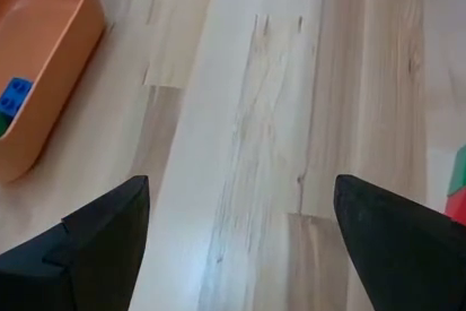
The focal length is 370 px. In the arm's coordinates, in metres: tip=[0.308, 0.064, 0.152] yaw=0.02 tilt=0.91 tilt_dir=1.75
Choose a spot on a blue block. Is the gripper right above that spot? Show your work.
Blue block: at (15, 94)
Where the gripper would land: (271, 274)
Offset right in the picture ≈ -0.190 m
Offset up in the picture ≈ 0.137 m
Picture right, in the arm's axes = (cos(yaw), sin(yaw)) = (cos(0.02), sin(0.02)) = (1.000, 0.020)
Picture up, in the arm's axes = (-sin(yaw), cos(yaw)) = (-0.020, 1.000)
Move = offset right · picture right + offset up · picture up = -0.190 · (1.000, 0.020) + 0.137 · (-0.020, 1.000) = (-0.193, 0.133) m
New position = tip + move = (0.308, 0.064) + (-0.193, 0.133) = (0.115, 0.197) m
Length of the move = √((-0.193)² + 0.133²) = 0.234 m
Lined up (within 0.02 m)? 0.234 ≥ 0.02, so no
